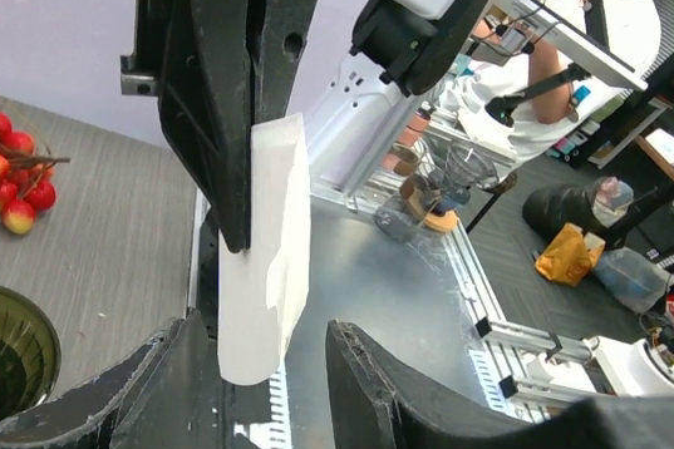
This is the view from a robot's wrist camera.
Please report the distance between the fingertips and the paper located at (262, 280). The fingertips are 1.8 inches from the paper located at (262, 280).
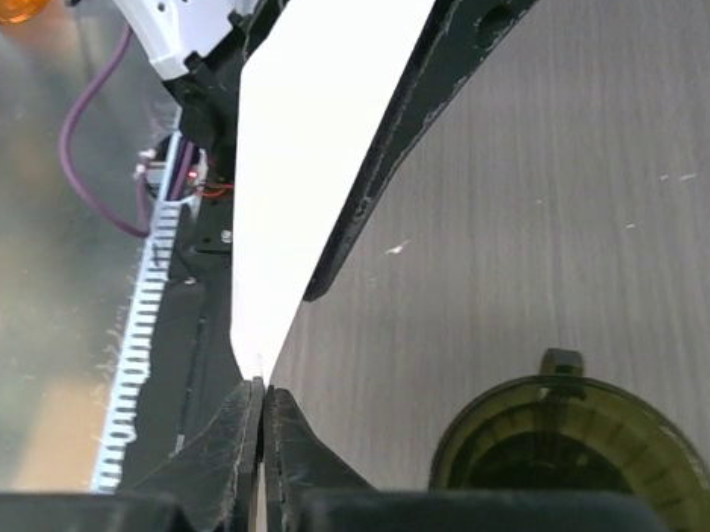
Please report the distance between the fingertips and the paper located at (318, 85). The fingertips are 3.1 inches from the paper located at (318, 85).
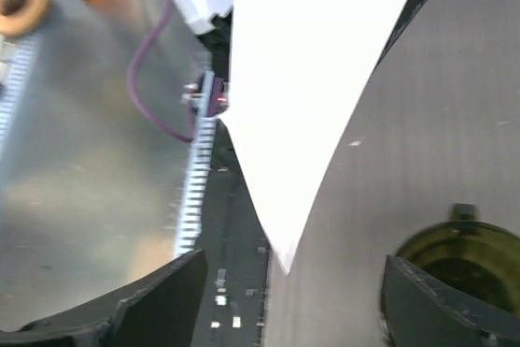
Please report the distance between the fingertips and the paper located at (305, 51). The fingertips are 3.1 inches from the paper located at (305, 51).
